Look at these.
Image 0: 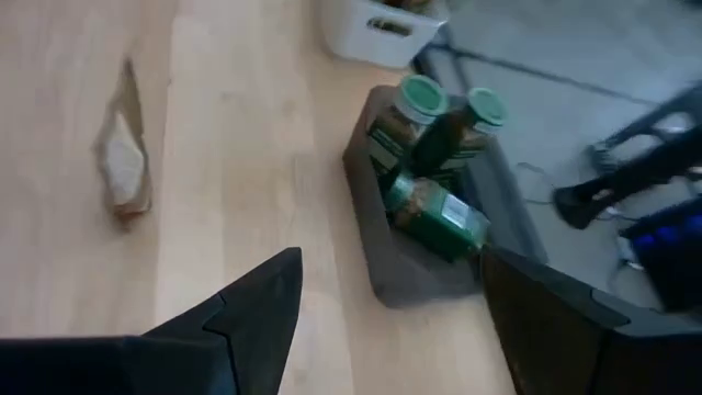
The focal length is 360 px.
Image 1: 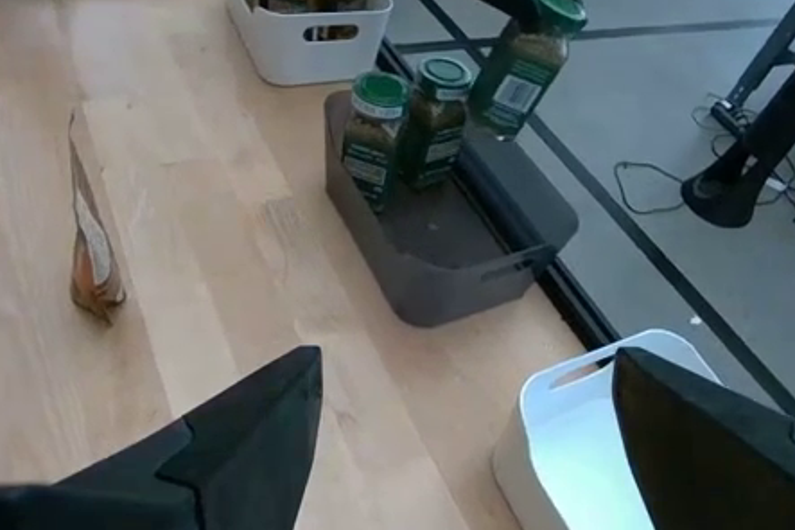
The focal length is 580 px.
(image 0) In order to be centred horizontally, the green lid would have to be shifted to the left.
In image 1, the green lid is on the right.
